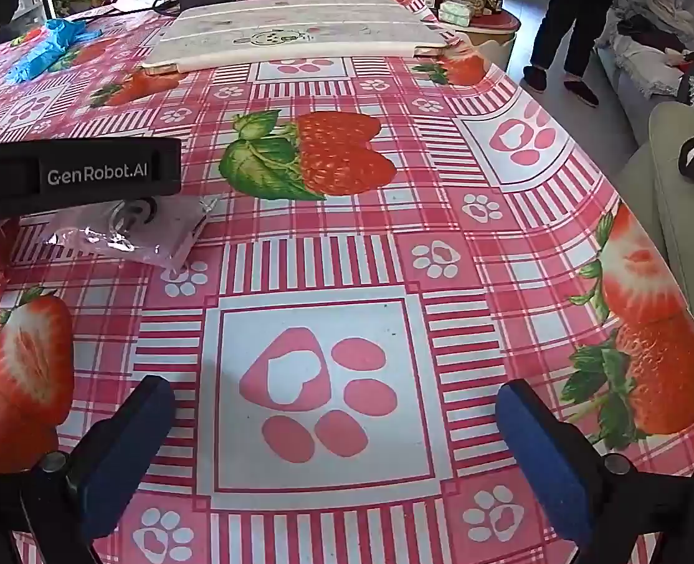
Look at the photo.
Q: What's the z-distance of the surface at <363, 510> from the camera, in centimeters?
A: 9.4 centimeters
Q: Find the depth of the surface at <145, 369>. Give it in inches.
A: 4.5 inches
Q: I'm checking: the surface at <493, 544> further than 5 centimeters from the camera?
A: yes
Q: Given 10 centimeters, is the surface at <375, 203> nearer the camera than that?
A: no
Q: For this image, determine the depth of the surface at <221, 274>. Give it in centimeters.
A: 13.9 centimeters
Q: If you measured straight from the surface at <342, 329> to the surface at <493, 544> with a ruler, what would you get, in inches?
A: 3.4 inches
